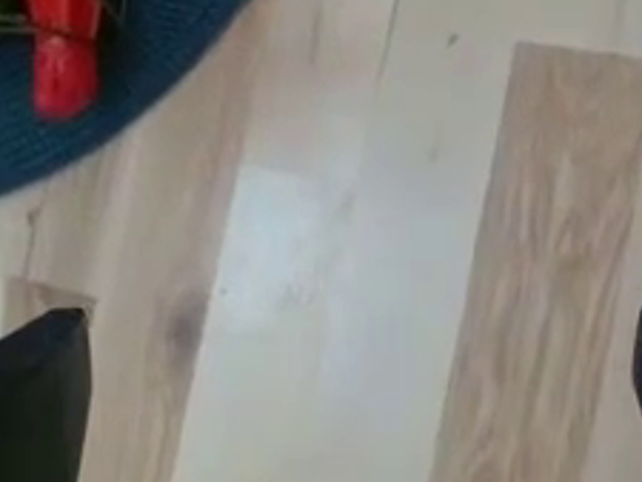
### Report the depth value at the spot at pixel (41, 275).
The estimated depth of the spot at pixel (41, 275) from the camera is 35.2 centimetres.

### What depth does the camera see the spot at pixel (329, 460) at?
In camera coordinates, the spot at pixel (329, 460) has a depth of 31.9 centimetres.

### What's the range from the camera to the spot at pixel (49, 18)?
The camera's distance to the spot at pixel (49, 18) comes out to 31.8 centimetres.

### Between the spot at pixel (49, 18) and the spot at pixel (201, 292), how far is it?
The real-world distance between the spot at pixel (201, 292) and the spot at pixel (49, 18) is approximately 11.1 centimetres.

